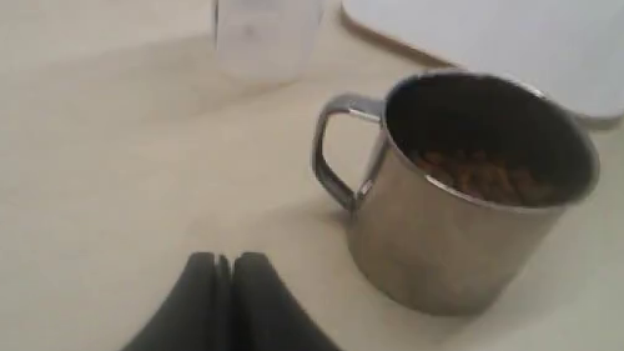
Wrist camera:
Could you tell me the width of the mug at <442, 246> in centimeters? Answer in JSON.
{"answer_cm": 9.6}
